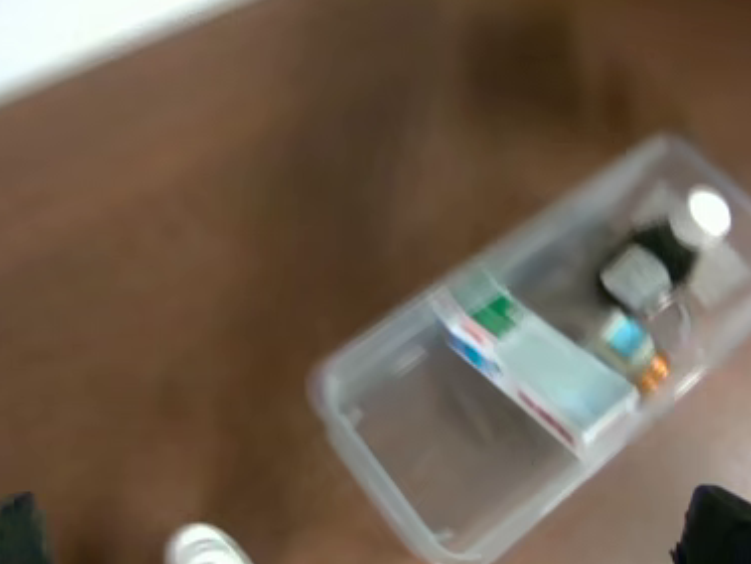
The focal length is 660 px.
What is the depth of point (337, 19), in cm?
59.7
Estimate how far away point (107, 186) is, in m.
0.498
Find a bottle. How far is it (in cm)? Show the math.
Location: (647, 268)
Opposite edges: (645, 228), (691, 270)
Size in the image = √((691 − 645)² + (270 − 228)²) = 62 px
Actual size ≈ 4.1 cm
Distance from the camera = focal length × actual size / size in the image = 660 × 4.1 / 62 = 43.6 cm
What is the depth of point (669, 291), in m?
0.457
